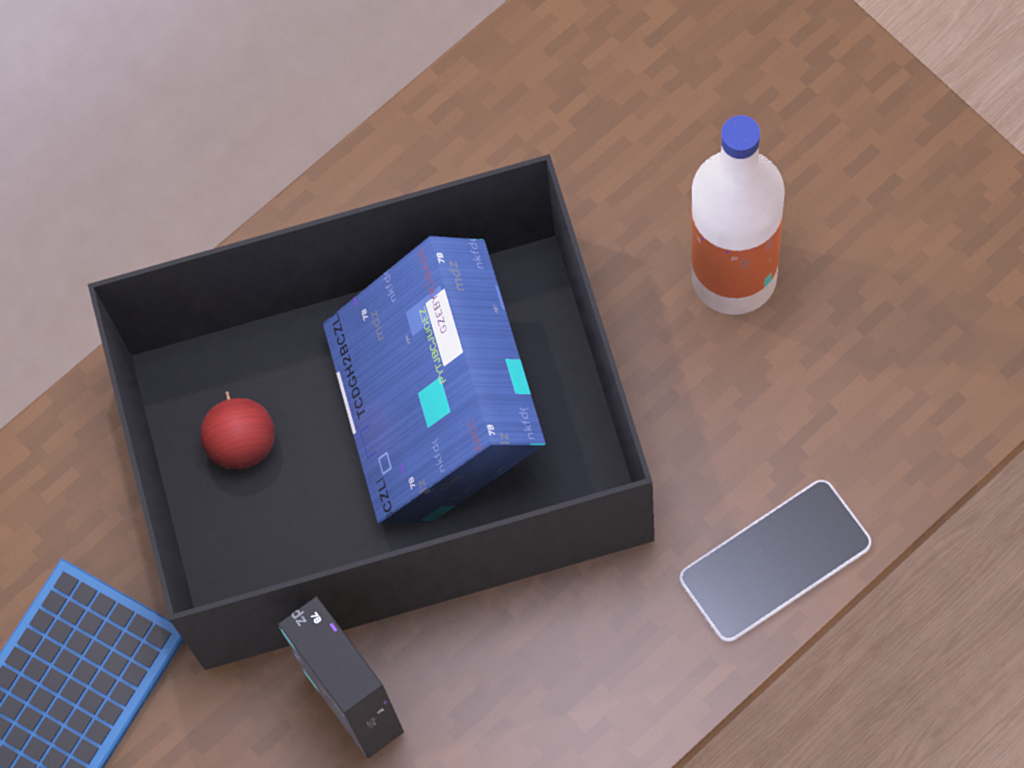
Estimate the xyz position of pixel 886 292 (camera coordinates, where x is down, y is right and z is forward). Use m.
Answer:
(-0.081, 0.330, 2.426)

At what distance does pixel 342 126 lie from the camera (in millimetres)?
3225

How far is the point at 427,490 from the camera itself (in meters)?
2.293

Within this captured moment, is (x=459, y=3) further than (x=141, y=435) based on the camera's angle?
Yes

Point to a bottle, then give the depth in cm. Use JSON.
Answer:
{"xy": [736, 222], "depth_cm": 224.3}

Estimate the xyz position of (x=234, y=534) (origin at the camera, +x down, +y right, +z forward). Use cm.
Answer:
(13.0, -24.0, 238.4)

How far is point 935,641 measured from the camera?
10.042ft

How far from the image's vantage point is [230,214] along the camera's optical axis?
10.432 ft

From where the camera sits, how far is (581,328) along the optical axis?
242.8 cm

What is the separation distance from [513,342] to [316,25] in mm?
801

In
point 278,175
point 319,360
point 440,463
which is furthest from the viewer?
point 278,175

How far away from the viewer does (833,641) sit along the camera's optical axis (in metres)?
3.067

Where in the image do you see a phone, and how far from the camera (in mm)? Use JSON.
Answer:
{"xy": [775, 561], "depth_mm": 2342}

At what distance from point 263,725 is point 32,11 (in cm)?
70.7

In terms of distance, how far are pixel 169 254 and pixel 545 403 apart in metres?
0.861

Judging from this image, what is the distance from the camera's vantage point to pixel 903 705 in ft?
9.970

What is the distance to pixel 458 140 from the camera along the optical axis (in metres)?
2.499

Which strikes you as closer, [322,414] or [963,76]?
[322,414]

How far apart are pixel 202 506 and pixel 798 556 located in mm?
517
